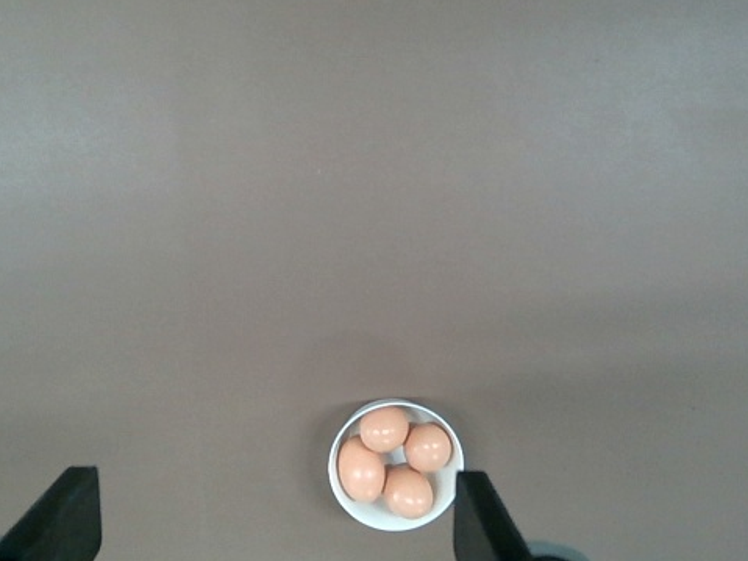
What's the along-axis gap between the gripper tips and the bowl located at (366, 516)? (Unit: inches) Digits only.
13.7
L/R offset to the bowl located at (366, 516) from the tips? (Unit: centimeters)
5.3 right
